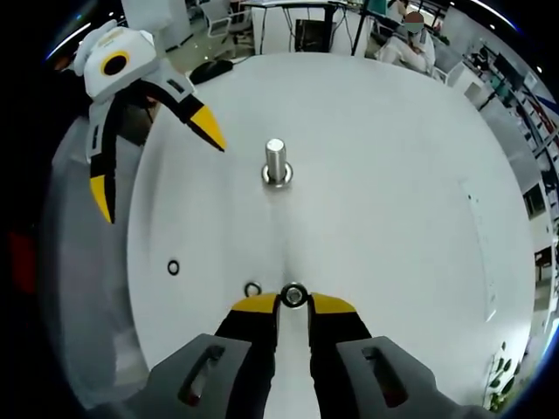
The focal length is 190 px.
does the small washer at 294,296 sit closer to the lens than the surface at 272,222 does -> Yep
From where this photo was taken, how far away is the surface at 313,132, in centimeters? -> The camera is 25.0 cm from the surface at 313,132.
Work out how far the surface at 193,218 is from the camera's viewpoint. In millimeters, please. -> That's 204 mm.
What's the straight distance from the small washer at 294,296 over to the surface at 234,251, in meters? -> About 0.094 m apart.
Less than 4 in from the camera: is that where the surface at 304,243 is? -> Nope
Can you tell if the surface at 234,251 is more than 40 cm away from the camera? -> Nope
